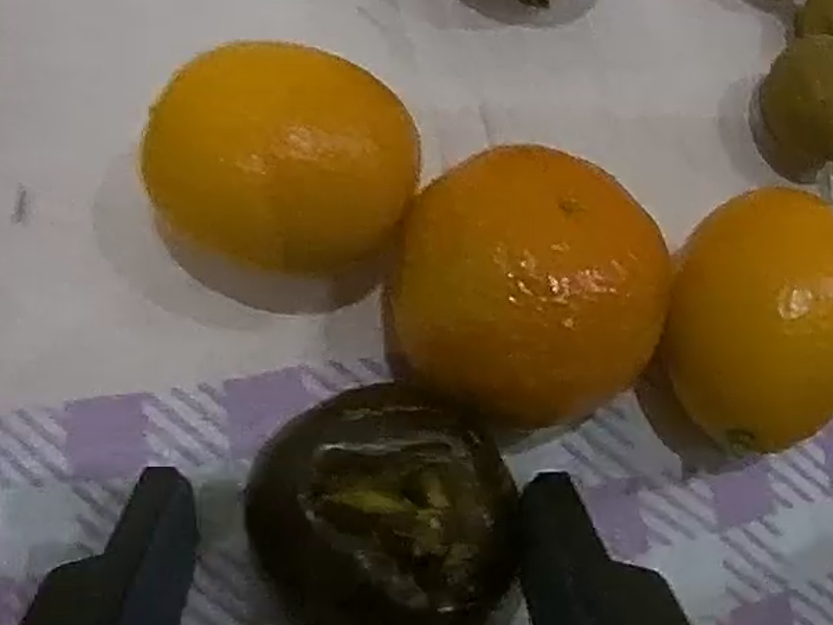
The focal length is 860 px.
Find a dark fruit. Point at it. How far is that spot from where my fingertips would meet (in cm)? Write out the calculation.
Where the fingertips would meet: pixel (350, 491), depth: about 13.1 cm
Dark fruit: pixel (383, 496), depth: about 10.7 cm
Forward = object depth - fingertip depth = 10.7 - 13.1 = -2.4 cm
Right of the fingertips: about 0.4 cm
Down from the fingertips: about -0.6 cm
Distance = sqrt(forward^2 + right^2 + down^2) = sqrt((-2.4)^2 + 0.4^2 + (-0.6)^2) = 2.5 cm
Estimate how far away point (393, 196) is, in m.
0.12
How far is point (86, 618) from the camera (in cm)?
8.3
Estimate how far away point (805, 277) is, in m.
0.11
